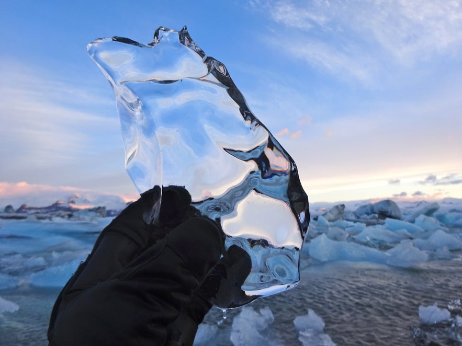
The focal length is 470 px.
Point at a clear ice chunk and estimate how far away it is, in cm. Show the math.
Pixel: (209, 152)
Edges: (119, 37), (299, 277)
Span in the image = √((299 - 119)² + (277 - 37)²) = 300 px
True span ≈ 25.0 cm
Distance = focal length × true span / span in the image = 470 × 25.0 / 300 = 39.2 cm
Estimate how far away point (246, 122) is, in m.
0.388
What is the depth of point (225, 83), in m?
0.395
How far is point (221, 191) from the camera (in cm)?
38.1
